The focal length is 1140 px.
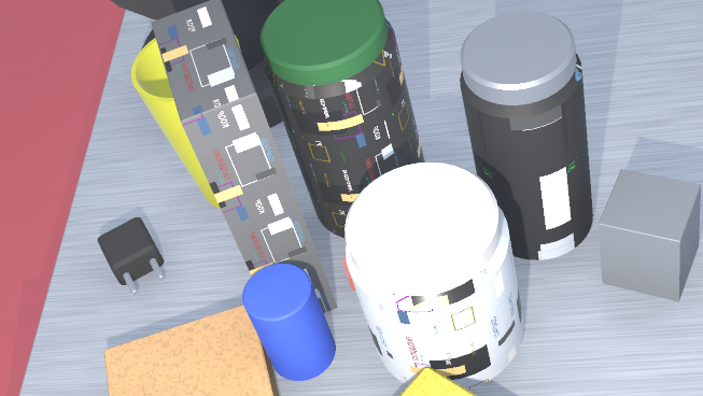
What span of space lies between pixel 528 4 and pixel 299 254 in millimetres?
299

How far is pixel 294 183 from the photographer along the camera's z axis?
0.77 m

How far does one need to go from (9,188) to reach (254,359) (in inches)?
65.30

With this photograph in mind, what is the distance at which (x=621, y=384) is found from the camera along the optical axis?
0.62 m

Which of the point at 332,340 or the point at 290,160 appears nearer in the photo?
the point at 332,340

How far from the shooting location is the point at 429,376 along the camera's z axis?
0.60 m

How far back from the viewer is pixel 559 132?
1.967ft

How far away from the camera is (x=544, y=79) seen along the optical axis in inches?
22.55

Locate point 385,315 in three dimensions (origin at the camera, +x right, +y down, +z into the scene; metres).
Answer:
(0.018, 0.061, 0.586)

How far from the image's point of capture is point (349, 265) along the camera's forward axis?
59.6cm

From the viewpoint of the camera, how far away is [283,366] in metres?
0.65

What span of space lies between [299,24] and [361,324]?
0.18m

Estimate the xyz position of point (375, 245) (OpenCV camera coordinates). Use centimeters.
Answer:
(1.2, 2.4, 57.6)

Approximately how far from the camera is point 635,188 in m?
0.63

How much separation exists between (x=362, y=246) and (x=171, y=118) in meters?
0.17

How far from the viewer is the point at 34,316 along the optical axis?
196.2cm

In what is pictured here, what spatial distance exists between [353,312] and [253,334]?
65 millimetres

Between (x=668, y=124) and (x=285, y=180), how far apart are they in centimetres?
27.2

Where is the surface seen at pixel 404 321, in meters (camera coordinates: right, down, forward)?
(0.027, 0.063, 0.581)
